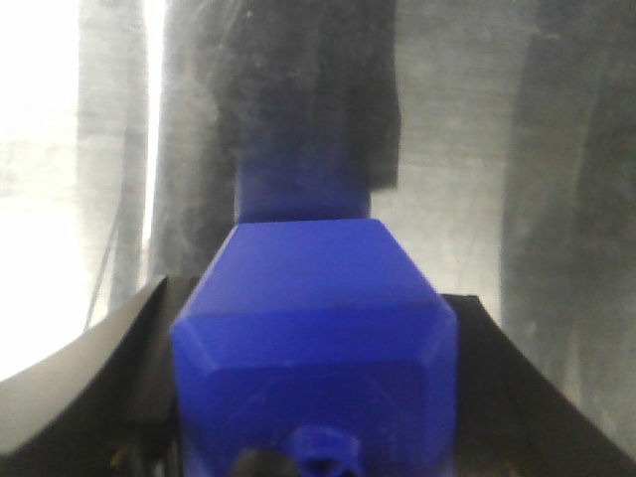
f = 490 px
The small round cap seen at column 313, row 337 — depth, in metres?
I'd say 0.071 metres.
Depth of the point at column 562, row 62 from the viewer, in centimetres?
The point at column 562, row 62 sits about 14.1 centimetres away.
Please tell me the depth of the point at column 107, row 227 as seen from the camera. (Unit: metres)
0.141 metres.
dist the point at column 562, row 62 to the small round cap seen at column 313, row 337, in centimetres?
Looks like 11.8 centimetres.
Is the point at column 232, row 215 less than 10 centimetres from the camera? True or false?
false
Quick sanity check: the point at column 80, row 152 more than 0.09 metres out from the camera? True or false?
true
